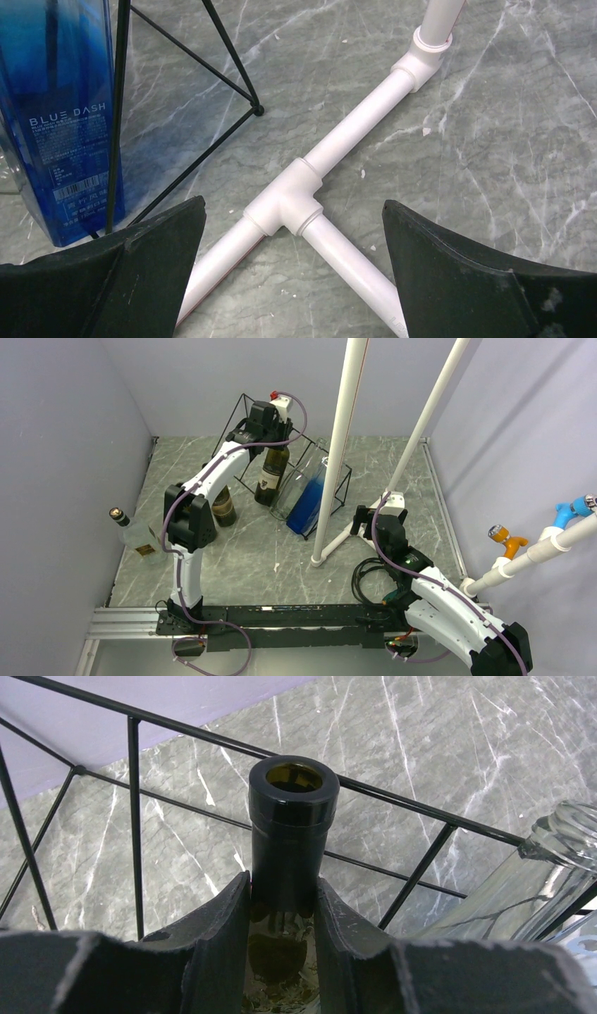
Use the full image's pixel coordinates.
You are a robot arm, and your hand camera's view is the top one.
The white pipe tee at (287, 195) sits 11 cm from the gripper's fingertips.
The blue bottle at (57, 120) appears at a camera distance of 19 cm.
Relative to my fingers, the blue bottle at (57, 120) is on my left.
